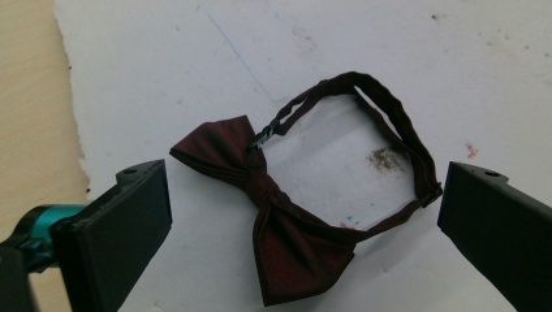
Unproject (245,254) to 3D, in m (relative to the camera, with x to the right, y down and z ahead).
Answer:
(-0.017, 0.056, 0.159)

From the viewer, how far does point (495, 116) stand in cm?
19.5

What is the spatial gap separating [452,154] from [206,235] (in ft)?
0.54

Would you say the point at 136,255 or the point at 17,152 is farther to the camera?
the point at 17,152

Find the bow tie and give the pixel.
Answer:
(287, 220)

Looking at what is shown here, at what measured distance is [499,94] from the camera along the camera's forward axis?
0.20 m

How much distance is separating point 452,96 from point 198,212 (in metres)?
0.20

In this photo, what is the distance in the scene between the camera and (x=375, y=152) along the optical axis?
0.19 m

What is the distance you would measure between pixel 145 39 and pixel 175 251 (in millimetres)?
196

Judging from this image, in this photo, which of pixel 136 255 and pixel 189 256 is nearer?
pixel 136 255

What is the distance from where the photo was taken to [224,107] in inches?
8.32

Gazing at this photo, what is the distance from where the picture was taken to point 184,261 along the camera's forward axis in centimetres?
15.9

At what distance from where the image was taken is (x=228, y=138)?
0.17 meters

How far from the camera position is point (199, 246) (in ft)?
0.54

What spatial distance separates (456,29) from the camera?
23.9 cm

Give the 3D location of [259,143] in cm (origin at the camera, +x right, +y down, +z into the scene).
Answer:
(-0.9, -0.7, 16.7)

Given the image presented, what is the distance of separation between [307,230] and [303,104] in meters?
0.09

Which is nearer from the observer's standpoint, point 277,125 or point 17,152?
point 277,125
